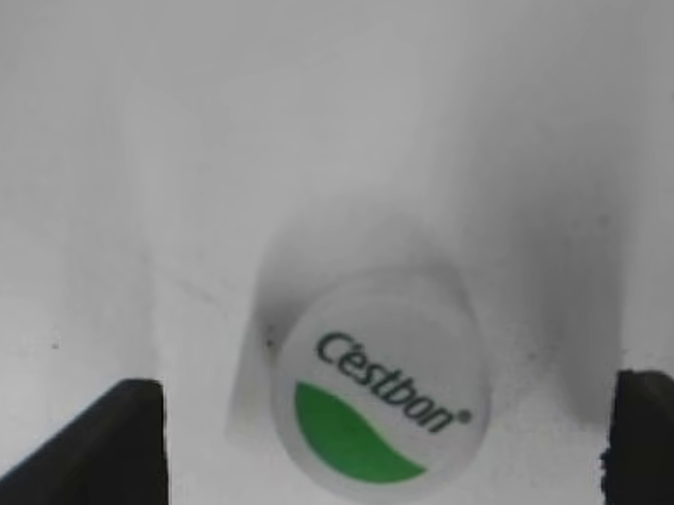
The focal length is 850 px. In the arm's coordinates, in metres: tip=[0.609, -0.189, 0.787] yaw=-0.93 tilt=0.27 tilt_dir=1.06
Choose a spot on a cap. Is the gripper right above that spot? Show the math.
Cap: pixel (381, 384)
Spot straight below the gripper: (390, 440)
Error right in the picture ≈ -0.001 m
Error up in the picture ≈ 0.011 m
Picture right, in the arm's axes = (cos(yaw), sin(yaw)) = (cos(-0.93), sin(-0.93)) = (0.598, -0.802)
Picture up, in the arm's axes = (-sin(yaw), cos(yaw)) = (0.802, 0.598)
Move = error right · picture right + error up · picture up = -0.001 · (0.598, -0.802) + 0.011 · (0.802, 0.598) = (0.008, 0.007) m
Goal = tip + move = (0.609, -0.189) + (0.008, 0.007) = (0.617, -0.182) m
Length of the move = √(0.008² + 0.007²) = 0.011 m
Lined up (within 0.02 m)? 0.011 < 0.02, so yes
